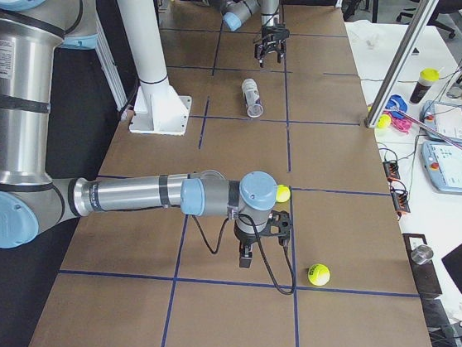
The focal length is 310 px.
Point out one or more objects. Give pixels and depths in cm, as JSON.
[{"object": "clear tennis ball can", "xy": [255, 108], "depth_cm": 149.6}, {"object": "white pedestal column", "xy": [157, 109], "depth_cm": 136.9}, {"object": "small metal cup", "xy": [421, 254], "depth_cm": 108.2}, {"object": "blue plastic toy", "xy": [397, 102], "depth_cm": 168.5}, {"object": "pink plastic toy", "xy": [398, 122], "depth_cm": 157.3}, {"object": "aluminium frame post", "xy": [404, 55], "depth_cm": 113.6}]
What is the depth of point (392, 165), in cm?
136.8
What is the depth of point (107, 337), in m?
0.92
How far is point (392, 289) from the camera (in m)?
1.00
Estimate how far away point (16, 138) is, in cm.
55.9
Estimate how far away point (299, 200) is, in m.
1.20
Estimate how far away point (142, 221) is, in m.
1.15
